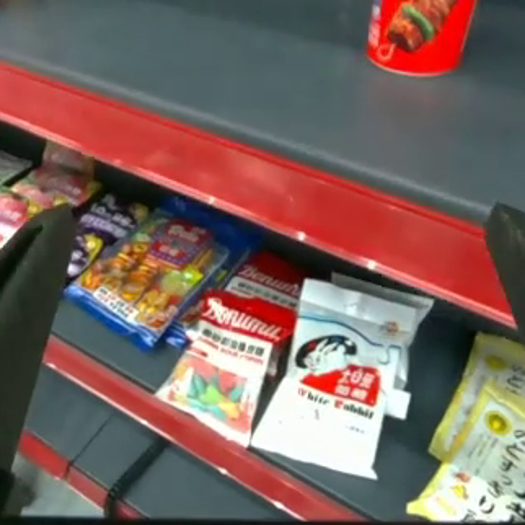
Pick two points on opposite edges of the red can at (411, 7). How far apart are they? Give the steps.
Real size ≈ 6.3 cm
Edge pixels: (375, 3), (474, 15)
Apparent size = sqrt((474 - 375)^2 + (15 - 3)^2) = 100 px
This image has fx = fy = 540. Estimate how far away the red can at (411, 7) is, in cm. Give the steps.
Distance = focal length * real size / apparent size = 540 * 6.3 / 100 = 34.0 cm
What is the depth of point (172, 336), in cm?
70.9
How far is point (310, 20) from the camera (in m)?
0.449
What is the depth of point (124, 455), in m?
1.008
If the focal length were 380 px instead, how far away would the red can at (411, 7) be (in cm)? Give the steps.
Distance = focal length * real size / apparent size = 380 * 6.3 / 100 = 23.9 cm
